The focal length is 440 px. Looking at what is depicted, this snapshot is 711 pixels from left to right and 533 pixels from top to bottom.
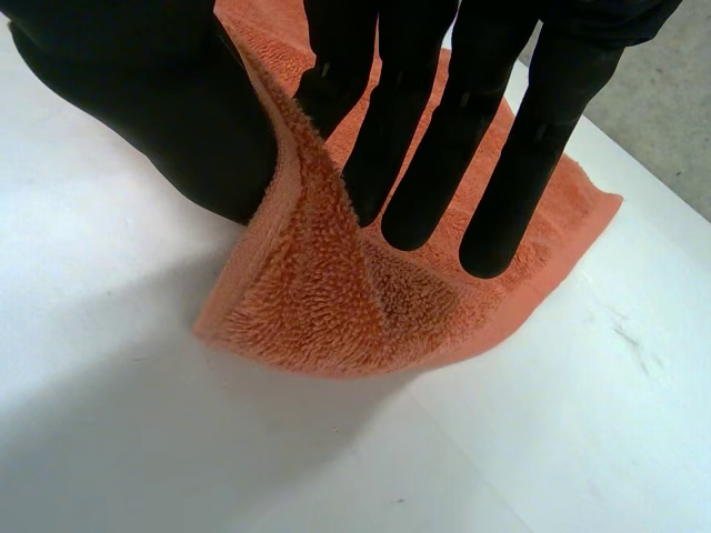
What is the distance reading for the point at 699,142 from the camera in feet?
1.665

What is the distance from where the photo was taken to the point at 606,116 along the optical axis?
55.2 centimetres

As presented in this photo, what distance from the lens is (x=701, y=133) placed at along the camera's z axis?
1.653ft

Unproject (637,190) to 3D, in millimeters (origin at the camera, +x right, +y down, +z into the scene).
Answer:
(301, -76, 457)

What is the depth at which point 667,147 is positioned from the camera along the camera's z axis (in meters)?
0.527

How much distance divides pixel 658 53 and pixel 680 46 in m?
0.020

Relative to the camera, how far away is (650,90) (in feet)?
1.696

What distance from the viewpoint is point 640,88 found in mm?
522

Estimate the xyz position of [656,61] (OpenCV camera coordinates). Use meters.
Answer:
(0.354, -0.235, 0.505)

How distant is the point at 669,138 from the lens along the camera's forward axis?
0.523 m

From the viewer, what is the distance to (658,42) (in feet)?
1.631

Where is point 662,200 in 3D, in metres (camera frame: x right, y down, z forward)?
(0.343, -0.069, 0.478)

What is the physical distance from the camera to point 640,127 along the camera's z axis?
1.760 ft
